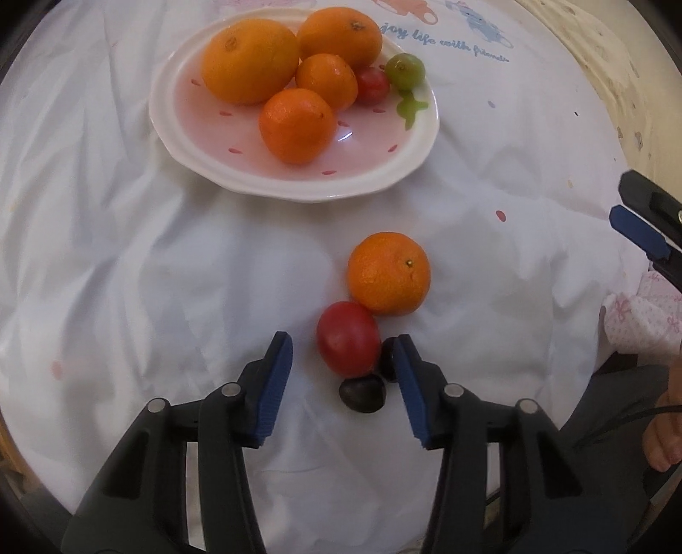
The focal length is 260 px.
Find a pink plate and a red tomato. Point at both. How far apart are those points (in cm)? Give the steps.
Pink plate: at (214, 137), depth ≈ 12.8 cm
Red tomato: at (349, 341), depth ≈ 11.6 cm
Offset in the image plane ≈ 13.7 cm
Depth offset = 12.8 − 11.6 = 1.2 cm
Straight-line distance = √(offset in the image plane² + depth offset²) = √(13.7² + 1.2²) = 13.8 cm
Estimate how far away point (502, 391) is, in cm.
15.0
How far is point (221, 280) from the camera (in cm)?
11.7
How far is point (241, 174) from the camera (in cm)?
11.7
